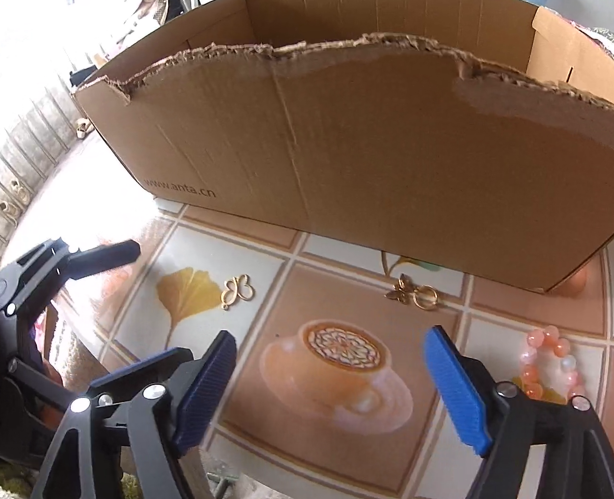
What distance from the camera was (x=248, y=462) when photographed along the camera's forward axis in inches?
4.18

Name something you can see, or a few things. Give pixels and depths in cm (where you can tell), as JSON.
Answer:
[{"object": "torn cardboard box", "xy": [378, 146], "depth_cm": 8.7}, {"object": "pink bead bracelet", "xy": [548, 364]}, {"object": "gold clasp", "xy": [414, 295], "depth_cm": 13.2}, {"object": "gold butterfly charm", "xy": [238, 290], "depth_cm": 15.4}, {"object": "tabletop", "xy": [355, 456], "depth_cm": 10.1}]

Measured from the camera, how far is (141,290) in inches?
6.61

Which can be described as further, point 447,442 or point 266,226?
point 266,226

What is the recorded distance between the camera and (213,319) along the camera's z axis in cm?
14.8

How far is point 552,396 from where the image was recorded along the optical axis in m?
0.087

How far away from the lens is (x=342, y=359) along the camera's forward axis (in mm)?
125

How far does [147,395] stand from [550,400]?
16.9 cm

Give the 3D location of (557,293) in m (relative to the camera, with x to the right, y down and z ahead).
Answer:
(0.135, 0.023, 0.111)

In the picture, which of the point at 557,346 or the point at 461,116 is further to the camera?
the point at 557,346

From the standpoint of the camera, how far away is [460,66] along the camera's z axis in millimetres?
51

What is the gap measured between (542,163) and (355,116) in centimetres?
5.9

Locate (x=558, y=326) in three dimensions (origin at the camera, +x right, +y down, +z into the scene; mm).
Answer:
(130, 40, 103)

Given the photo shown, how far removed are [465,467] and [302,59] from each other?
0.547 feet

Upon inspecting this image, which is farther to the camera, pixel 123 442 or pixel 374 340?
pixel 374 340

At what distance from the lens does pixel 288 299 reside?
0.477ft

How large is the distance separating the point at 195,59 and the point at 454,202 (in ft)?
0.341

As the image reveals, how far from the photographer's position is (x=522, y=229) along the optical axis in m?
0.086
